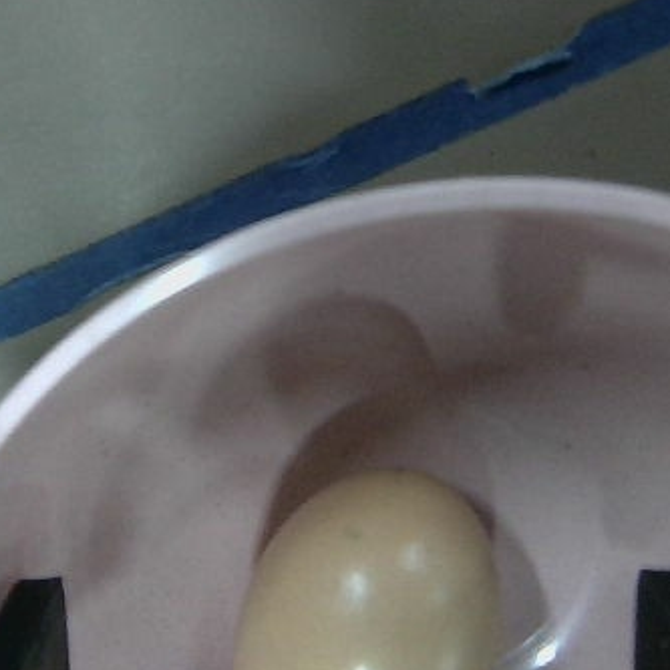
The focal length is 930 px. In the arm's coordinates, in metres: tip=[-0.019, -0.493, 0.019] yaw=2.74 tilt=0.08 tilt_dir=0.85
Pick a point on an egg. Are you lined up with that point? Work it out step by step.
Egg: at (367, 644)
Going straight down, the gripper lands at: (343, 598)
Gap right in the picture ≈ 0.003 m
Gap up in the picture ≈ 0.001 m
Picture right, in the arm's axes = (cos(yaw), sin(yaw)) = (cos(2.74), sin(2.74)) = (-0.920, 0.391)
Picture up, in the arm's axes = (-sin(yaw), cos(yaw)) = (-0.391, -0.920)
Move = gap right × picture right + gap up × picture up = 0.003 × (-0.920, 0.391) + 0.001 × (-0.391, -0.920) = (-0.003, 0.000) m
Target = tip + move = (-0.019, -0.493) + (-0.003, 0.000) = (-0.022, -0.493) m
Distance to move = √((-0.003)² + 0.000²) = 0.003 m
Lined up (within 0.02 m)? 0.003 < 0.02, so yes
